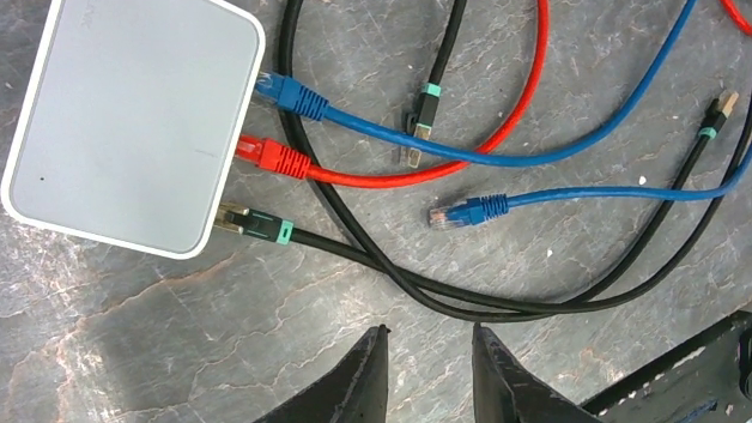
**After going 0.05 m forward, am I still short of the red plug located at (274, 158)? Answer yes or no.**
Yes

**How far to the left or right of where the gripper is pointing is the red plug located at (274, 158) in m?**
Left 0.069 m

